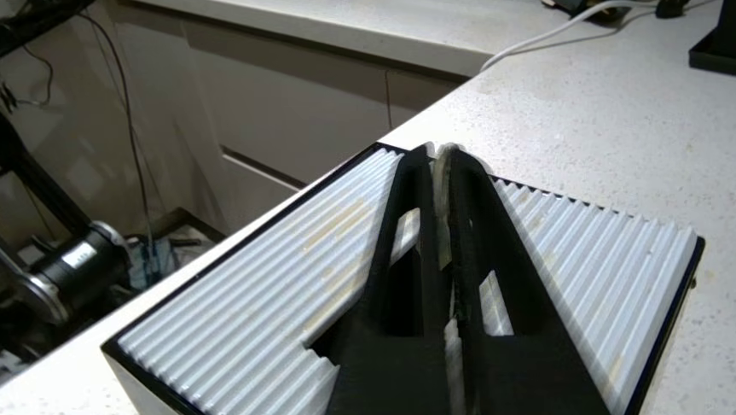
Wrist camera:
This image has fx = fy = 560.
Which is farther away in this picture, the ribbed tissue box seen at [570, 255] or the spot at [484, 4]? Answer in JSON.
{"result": "spot at [484, 4]"}

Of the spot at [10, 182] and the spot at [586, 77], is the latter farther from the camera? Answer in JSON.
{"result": false}

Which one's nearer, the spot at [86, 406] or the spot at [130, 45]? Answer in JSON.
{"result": "spot at [86, 406]"}

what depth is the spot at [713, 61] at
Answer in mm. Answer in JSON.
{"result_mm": 593}

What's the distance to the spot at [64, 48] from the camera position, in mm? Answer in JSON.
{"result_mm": 1413}

